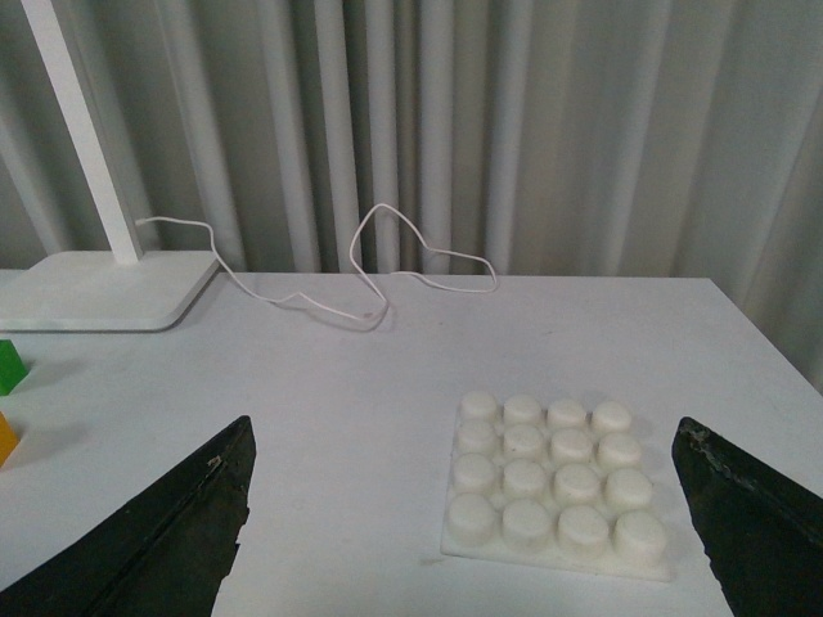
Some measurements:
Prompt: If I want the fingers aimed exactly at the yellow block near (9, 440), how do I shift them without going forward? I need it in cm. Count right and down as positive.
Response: -29.5, 18.9

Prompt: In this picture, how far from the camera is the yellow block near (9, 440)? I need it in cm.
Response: 36.1

